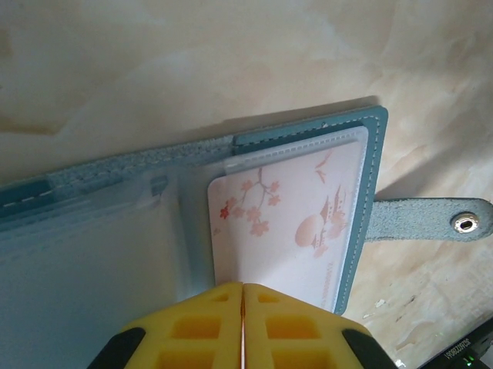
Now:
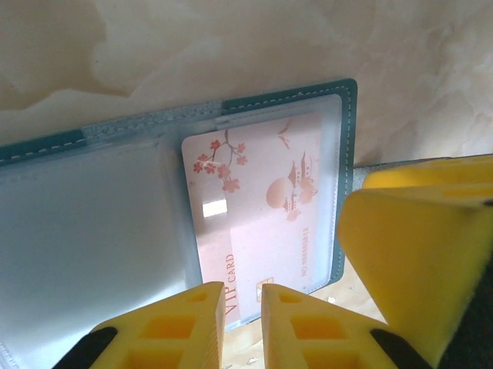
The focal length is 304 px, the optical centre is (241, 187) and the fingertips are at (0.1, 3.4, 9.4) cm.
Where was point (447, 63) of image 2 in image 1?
[467, 79]
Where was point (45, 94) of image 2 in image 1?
out of view
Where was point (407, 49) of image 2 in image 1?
[425, 63]
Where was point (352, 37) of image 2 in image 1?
[363, 49]
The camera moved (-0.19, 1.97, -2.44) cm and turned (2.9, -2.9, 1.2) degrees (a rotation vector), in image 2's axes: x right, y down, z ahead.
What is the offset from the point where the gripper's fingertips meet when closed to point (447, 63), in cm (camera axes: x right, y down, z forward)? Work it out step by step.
Same point in image 1: (467, 79)
Lens distortion: small
With the camera's turn undone = (467, 79) rotated by (-2.9, 2.9, -1.2) degrees = (485, 87)
Disparity in x = 485 - 447 = 38 px
Pixels from centre = 485 - 241 = 244 px
Depth = (focal length × move right - pixels from centre × move ahead) / disparity = (304 × (-0.19) - 244 × (-2.44)) / 38 = (-57.76 - (-595.36)) / 38 = 537.6 / 38 = 14.1 cm
Right of the camera ≈ 9.7 cm
Down from the camera ≈ -5.8 cm
Offset = (right, down, depth) - fingertips = (9.7, -5.8, 14.1) - (0.1, 3.4, 9.4) = (9.6, -9.2, 4.7) cm
Between the fingers? no
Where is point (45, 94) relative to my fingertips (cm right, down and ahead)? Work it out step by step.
Same point in image 1: out of view, so can't triangulate
Estimated depth ≈ 7.9 cm
Right of the camera = (x - centre x) × depth / focal length = (45 - 241) × 7.9 / 304 = -5.1 cm
Down from the camera = (y - centre y) × depth / focal length = (94 - 187) × 7.9 / 304 = -2.4 cm
Offset = (right, down, depth) - fingertips = (-5.1, -2.4, 7.9) - (0.1, 3.4, 9.4) = (-5.2, -5.8, -1.5) cm
Between the fingers? no
